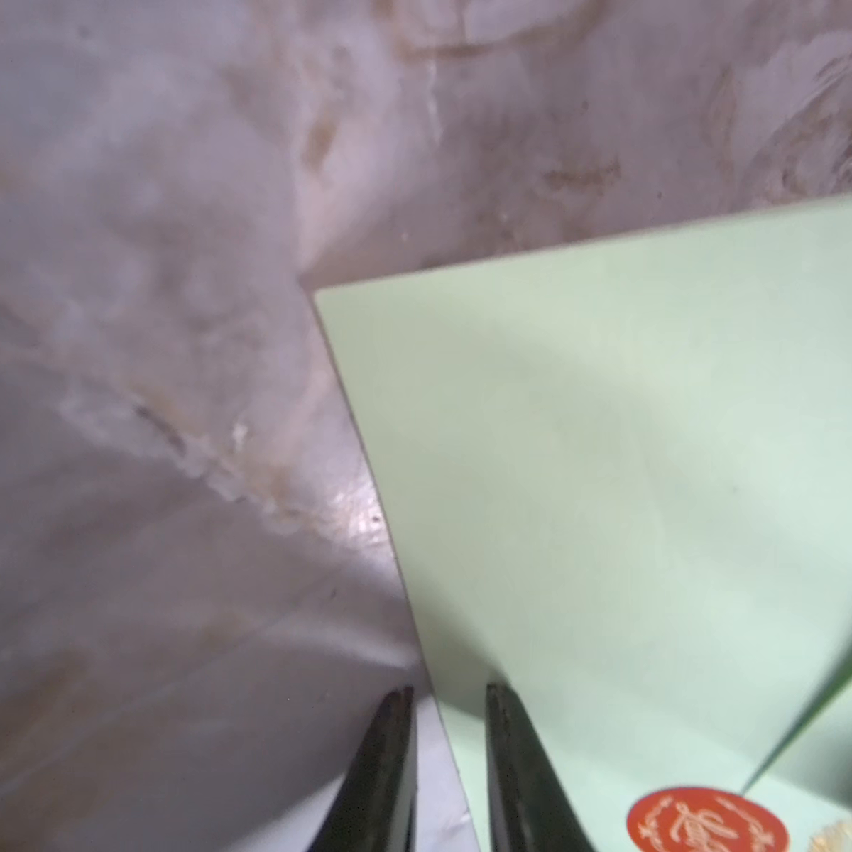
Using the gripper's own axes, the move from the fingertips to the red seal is 0.054 m right, 0.037 m down and 0.000 m back.
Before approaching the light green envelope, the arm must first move 0.036 m right and 0.057 m up.
